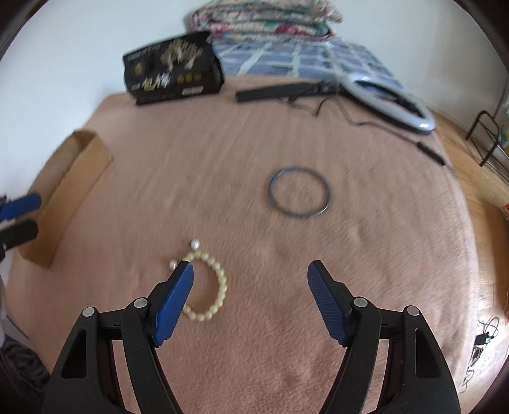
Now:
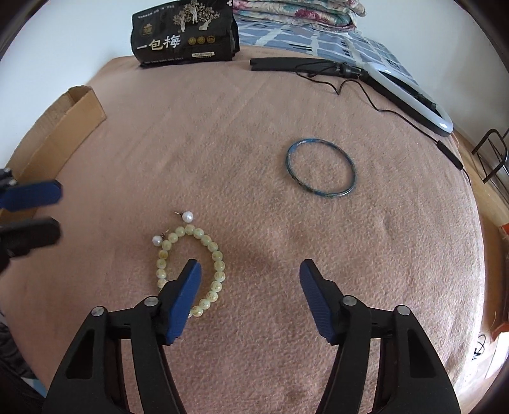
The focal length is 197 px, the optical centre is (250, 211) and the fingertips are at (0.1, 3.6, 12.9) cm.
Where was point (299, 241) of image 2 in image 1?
[282, 256]
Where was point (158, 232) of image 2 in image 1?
[173, 258]
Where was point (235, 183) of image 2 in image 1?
[229, 213]
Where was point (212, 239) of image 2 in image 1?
[216, 260]
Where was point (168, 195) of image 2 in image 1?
[178, 227]
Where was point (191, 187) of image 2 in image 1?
[196, 220]
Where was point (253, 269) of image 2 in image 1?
[248, 280]
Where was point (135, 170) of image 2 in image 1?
[147, 208]
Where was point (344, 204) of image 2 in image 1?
[320, 221]
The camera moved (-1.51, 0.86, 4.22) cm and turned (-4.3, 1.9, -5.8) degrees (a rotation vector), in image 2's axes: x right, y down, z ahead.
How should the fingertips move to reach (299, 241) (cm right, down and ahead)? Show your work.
Same point in image 1: (282, 256)
Lens distortion: small
With the camera's turn undone = (282, 256) rotated by (4.3, -1.9, 5.8) degrees = (271, 243)
Parallax in x = 271 − 299 = -28 px
Pixels from centre = 271 − 250 = 21 px
Depth = (focal length × move right − pixels from centre × move ahead) ÷ parallax = (197 × (-1.51) − 21 × 4.22) ÷ (-28) = (-297.47 − 88.62) ÷ (-28) = -386.09 ÷ (-28) = 13.8 cm
Right of the camera = (x − centre x) × depth ÷ focal length = (299 − 250) × 13.8 ÷ 197 = 3.4 cm
Down from the camera = (y − centre y) × depth ÷ focal length = (241 − 211) × 13.8 ÷ 197 = 2.1 cm
From the fingertips = (right, down, depth) − fingertips = (3.4, 2.1, 13.8) − (0.1, 3.6, 12.9) = (3.3, -1.5, 0.9) cm
Between the fingers? maybe
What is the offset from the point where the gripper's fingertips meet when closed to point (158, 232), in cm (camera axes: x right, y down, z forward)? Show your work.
Same point in image 1: (173, 258)
Lens distortion: small
With the camera's turn undone = (173, 258) rotated by (4.3, -1.9, 5.8) degrees = (163, 235)
Parallax in x = 163 − 158 = 5 px, too small to triangulate
Depth ≈ 14.4 cm
Right of the camera ≈ -7.3 cm
Down from the camera ≈ 1.6 cm
From the fingertips = (right, down, depth) − fingertips = (-7.3, 1.6, 14.4) − (0.1, 3.6, 12.9) = (-7.4, -2.0, 1.5) cm
Between the fingers? no
